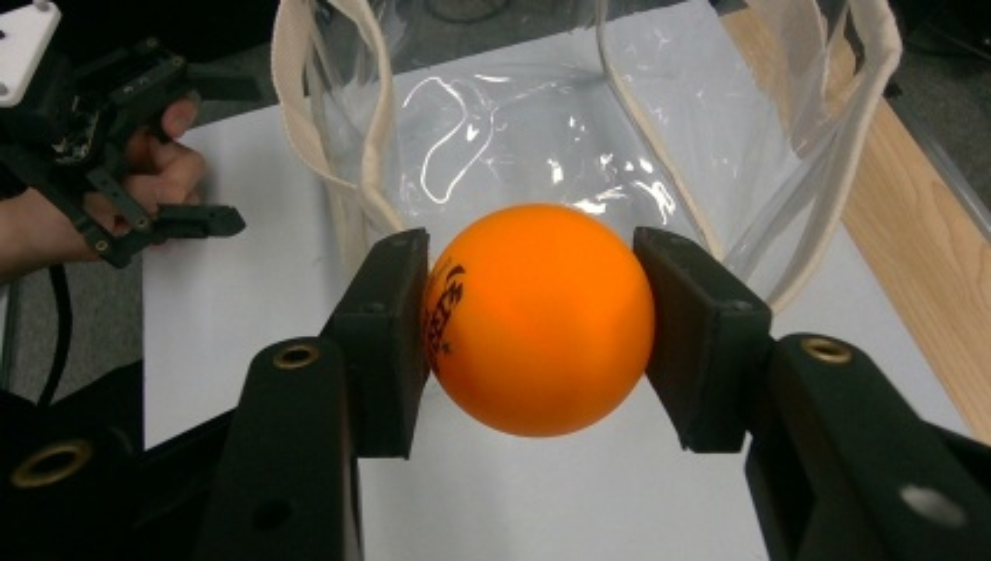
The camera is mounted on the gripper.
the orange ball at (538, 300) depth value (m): 0.084
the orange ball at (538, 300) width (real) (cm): 4.1
